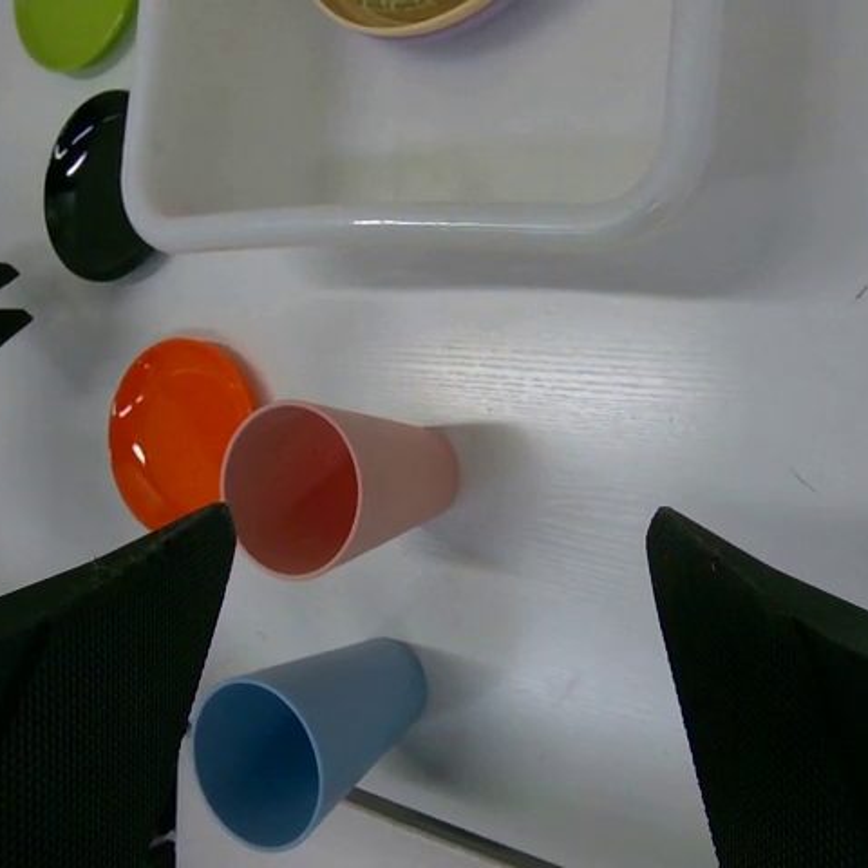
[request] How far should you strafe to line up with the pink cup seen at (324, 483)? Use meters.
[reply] 0.078 m to the left
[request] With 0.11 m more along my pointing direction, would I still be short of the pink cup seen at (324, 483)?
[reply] Yes
